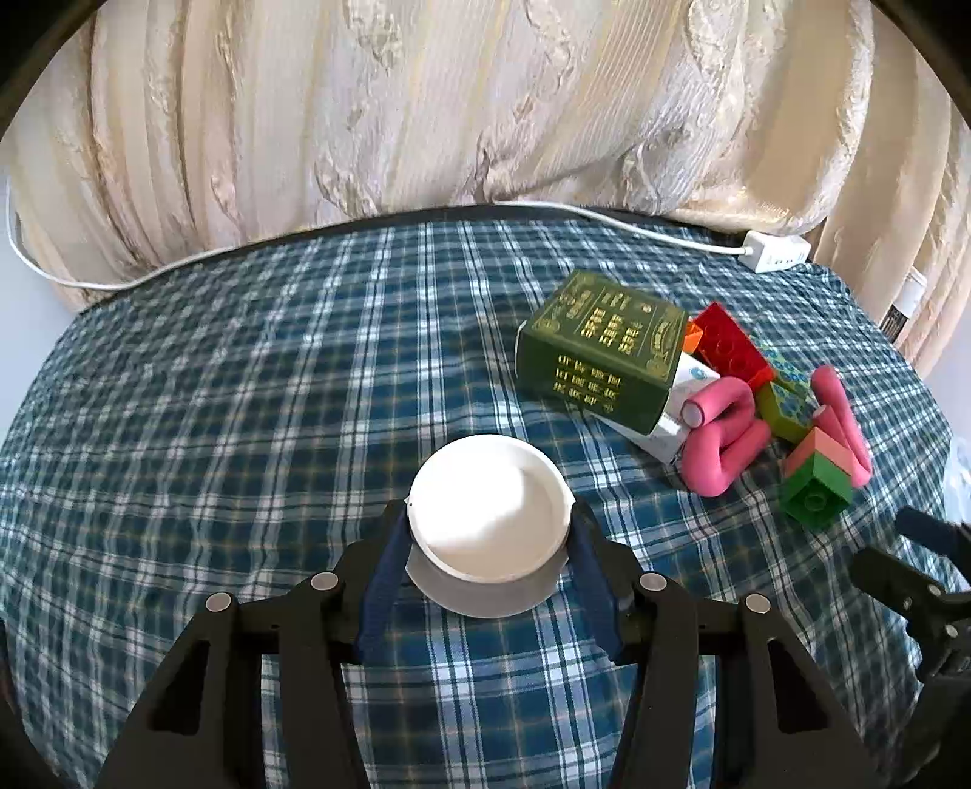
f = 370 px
Input: Find the true width of the white round cup-like lid at (490, 508).
A) 4.8cm
B) 6.9cm
Output: A
Input: Any idea how far the blue checked cloth at (243, 395) is from the green box at (598, 343)?
A) 42.7cm
B) 19.5cm
Output: B
Input: Give the depth of the white round cup-like lid at (490, 508) relative to the camera.
A) 16.3cm
B) 11.3cm
Output: B
Input: The blue checked cloth at (243, 395) or the green box at (598, 343), which one's closer?
A) the blue checked cloth
B) the green box
Output: B
